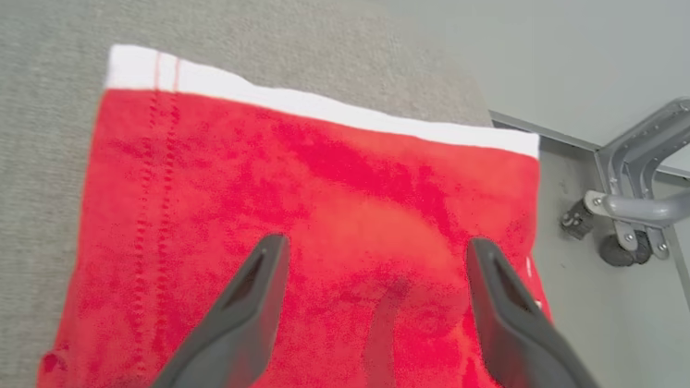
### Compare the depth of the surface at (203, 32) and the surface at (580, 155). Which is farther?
the surface at (580, 155)

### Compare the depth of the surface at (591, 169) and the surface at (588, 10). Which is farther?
the surface at (591, 169)

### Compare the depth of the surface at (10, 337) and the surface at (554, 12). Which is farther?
the surface at (554, 12)

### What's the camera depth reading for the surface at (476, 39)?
63.1 centimeters

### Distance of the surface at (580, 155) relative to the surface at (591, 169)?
3.4 centimeters

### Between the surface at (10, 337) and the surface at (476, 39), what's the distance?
62.1 centimeters

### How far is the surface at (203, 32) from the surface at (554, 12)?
51.8 centimeters

